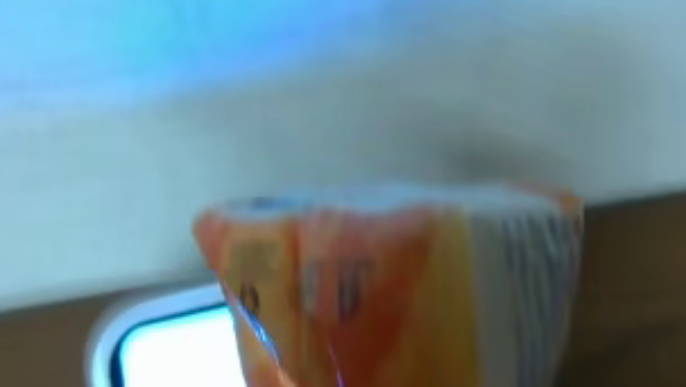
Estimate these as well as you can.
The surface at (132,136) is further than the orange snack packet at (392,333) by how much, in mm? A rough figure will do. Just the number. 245
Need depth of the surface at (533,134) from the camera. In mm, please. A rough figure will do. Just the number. 320
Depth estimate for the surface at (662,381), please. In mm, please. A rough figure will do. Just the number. 308
